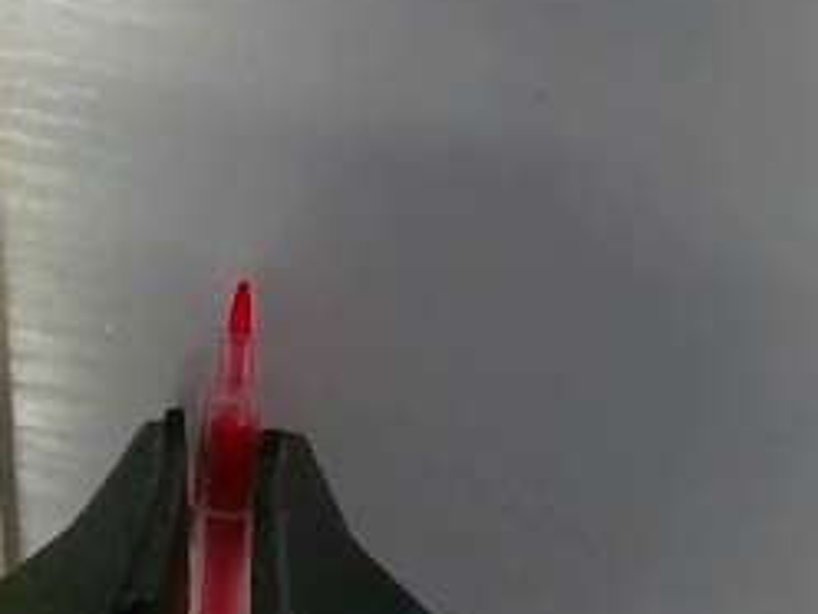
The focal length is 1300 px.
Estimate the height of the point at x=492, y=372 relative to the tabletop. Its height is 0.000 meters.
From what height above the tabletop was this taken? The camera is at 0.143 meters.
